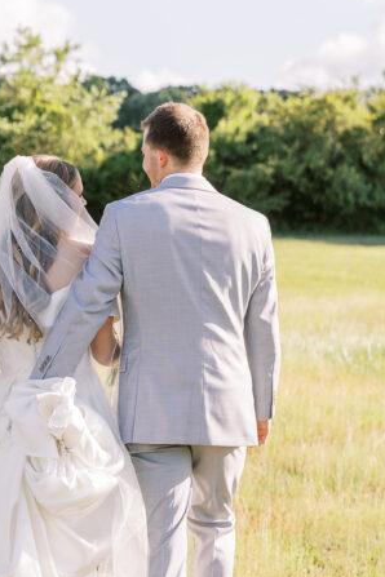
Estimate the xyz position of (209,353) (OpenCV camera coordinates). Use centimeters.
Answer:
(7, 26, 422)

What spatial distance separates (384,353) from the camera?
14051 millimetres

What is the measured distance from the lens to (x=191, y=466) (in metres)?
4.43

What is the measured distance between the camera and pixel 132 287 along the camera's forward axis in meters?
4.13

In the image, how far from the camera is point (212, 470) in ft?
14.5

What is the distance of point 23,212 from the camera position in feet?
14.4

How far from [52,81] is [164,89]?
24700 millimetres

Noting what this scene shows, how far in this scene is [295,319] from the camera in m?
18.7

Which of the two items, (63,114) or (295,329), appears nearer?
(295,329)

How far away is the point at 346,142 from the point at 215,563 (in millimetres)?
44971

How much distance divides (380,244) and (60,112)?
53.2 feet

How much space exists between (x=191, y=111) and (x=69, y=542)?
188cm

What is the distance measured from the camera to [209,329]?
4.21m

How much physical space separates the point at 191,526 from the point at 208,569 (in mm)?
198

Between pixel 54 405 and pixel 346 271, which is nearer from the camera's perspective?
pixel 54 405

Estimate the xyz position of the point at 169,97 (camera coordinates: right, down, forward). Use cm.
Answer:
(-147, -1253, 6588)

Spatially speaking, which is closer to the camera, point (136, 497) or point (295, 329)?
point (136, 497)

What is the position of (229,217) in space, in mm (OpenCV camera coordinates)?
(151, -295, 4206)

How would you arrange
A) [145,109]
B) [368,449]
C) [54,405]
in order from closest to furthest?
[54,405] < [368,449] < [145,109]

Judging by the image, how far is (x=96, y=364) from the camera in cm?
447

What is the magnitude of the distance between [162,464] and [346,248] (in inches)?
1356

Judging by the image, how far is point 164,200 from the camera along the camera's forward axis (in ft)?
13.5

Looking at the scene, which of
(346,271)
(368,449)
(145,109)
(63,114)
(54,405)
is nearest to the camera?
(54,405)
